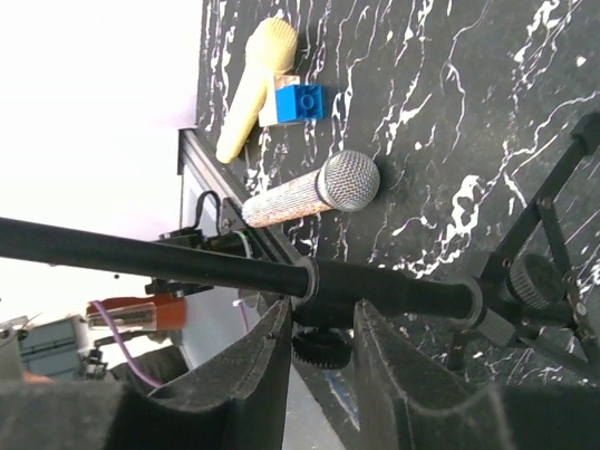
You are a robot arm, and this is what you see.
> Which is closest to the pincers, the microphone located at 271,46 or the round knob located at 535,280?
The round knob is nearest.
